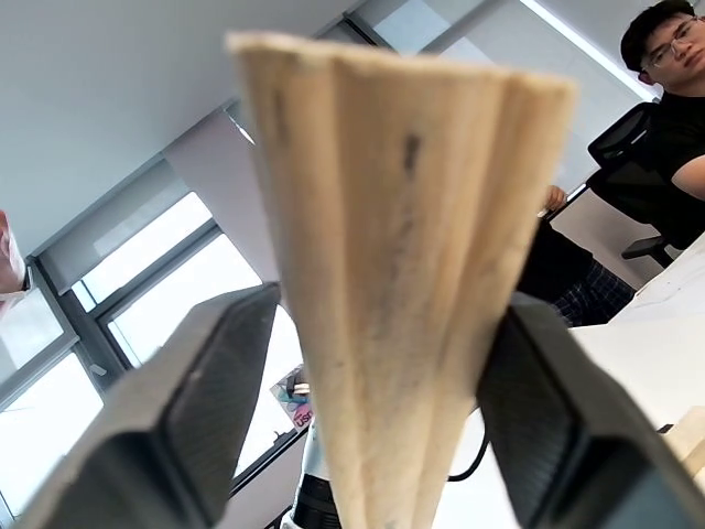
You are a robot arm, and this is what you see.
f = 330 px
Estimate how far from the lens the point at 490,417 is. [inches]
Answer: Estimated at 3 inches.
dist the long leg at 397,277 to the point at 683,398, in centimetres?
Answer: roughly 51 centimetres
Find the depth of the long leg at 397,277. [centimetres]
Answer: It's about 6 centimetres away.
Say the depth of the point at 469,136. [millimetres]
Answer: About 53 millimetres from the camera.
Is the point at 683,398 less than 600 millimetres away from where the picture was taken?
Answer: yes
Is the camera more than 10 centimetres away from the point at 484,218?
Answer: no
